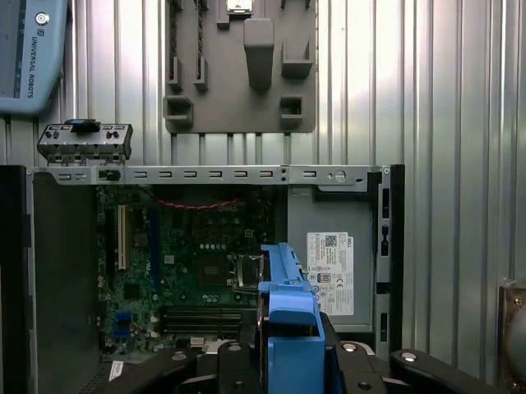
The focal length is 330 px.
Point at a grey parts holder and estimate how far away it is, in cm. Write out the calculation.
Location: (234, 52)
Endpoints: (166, 66), (313, 66)
Apparent span = 313 - 166 = 147 px
True span ≈ 19.1 cm
Distance = focal length · true span / apparent span = 330 · 19.1 / 147 = 42.9 cm
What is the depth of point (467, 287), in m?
0.46
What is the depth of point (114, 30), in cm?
45.3
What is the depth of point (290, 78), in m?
0.44
